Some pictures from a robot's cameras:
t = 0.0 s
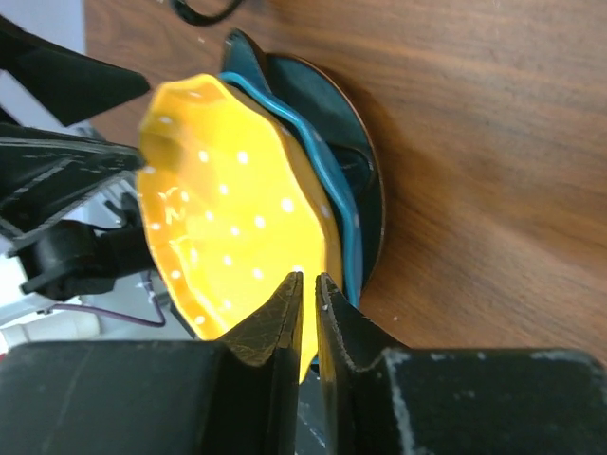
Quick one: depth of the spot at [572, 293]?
about 19 centimetres

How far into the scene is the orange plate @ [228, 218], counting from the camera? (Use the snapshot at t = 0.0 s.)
about 23 centimetres

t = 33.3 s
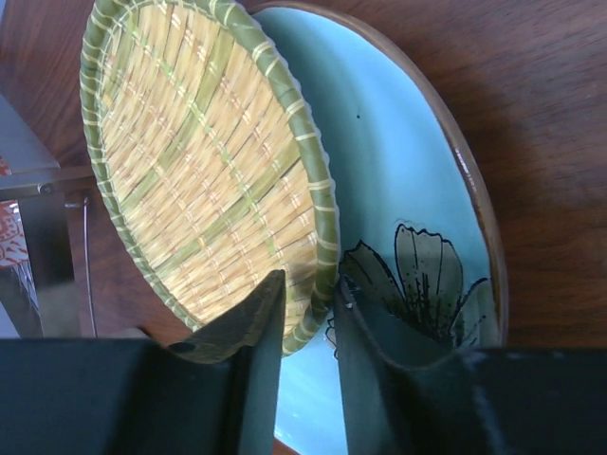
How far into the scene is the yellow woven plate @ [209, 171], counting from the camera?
about 17 centimetres

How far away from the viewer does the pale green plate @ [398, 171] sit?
about 11 centimetres

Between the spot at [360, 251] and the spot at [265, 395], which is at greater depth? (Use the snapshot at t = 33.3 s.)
the spot at [360, 251]

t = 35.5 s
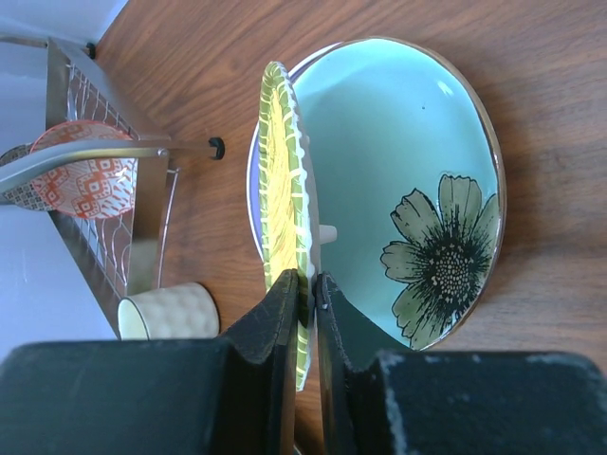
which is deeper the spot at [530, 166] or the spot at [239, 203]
the spot at [239, 203]

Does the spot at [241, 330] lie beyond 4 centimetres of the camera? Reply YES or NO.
YES

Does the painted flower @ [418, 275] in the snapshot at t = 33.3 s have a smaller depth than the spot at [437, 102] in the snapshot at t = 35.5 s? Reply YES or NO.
YES

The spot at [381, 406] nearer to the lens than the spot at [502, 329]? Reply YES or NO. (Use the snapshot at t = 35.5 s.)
YES

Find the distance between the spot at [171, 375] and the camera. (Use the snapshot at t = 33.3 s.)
about 4 centimetres

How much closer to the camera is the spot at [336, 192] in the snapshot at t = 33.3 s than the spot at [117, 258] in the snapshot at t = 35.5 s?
38 centimetres

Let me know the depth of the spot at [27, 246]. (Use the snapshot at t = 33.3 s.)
about 28 centimetres

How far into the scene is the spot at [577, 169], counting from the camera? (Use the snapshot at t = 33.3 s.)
about 11 centimetres

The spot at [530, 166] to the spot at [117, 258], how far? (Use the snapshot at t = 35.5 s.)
about 51 centimetres

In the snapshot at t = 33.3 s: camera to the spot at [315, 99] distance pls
about 13 centimetres

